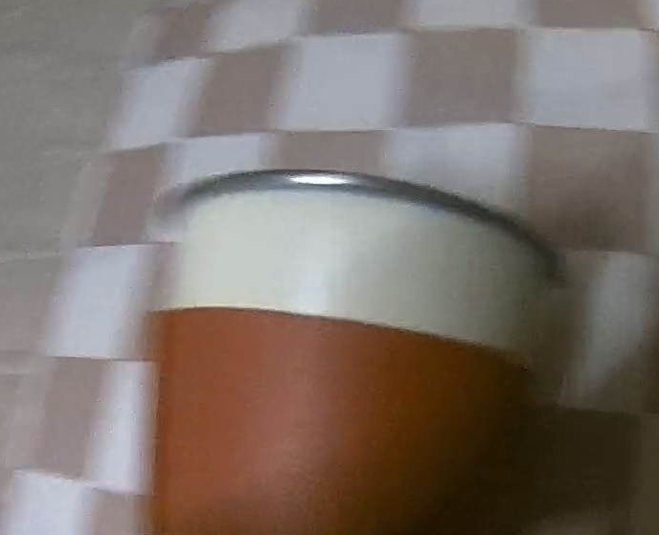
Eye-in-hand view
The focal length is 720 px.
Operator: In this picture, how far from the camera is the spot at [577, 341]?
Robot: 6.4 inches
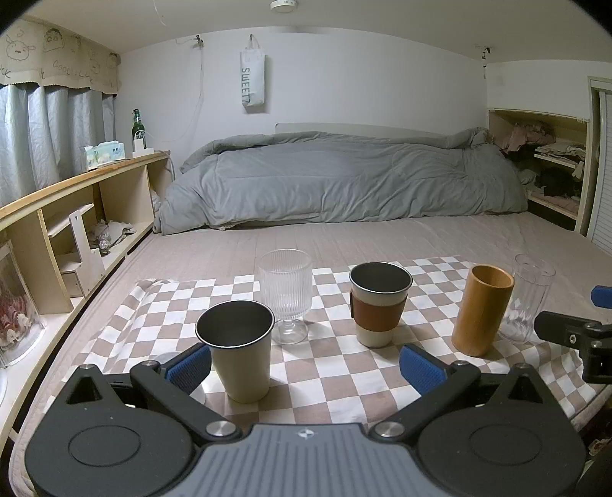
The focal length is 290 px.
Operator: In this picture, how far from the camera is the spot at [339, 221]?
Robot: 45.5 inches
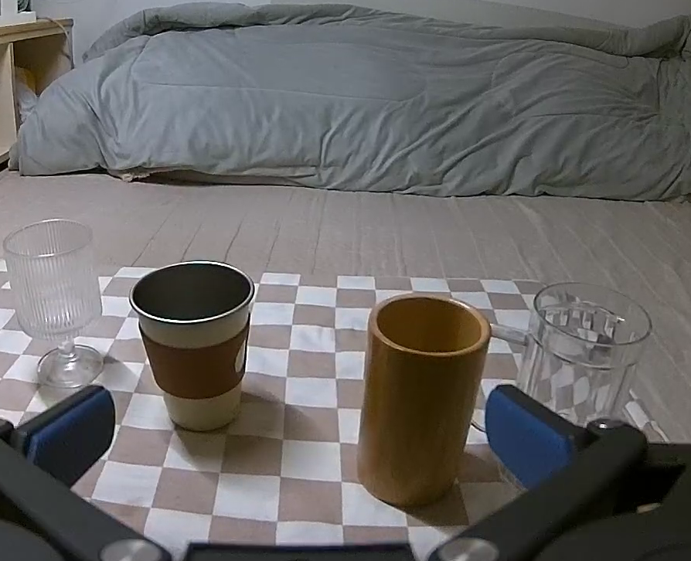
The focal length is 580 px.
Operator: In this picture, how far from the camera is the spot at [589, 270]?
Robot: 33.7 inches
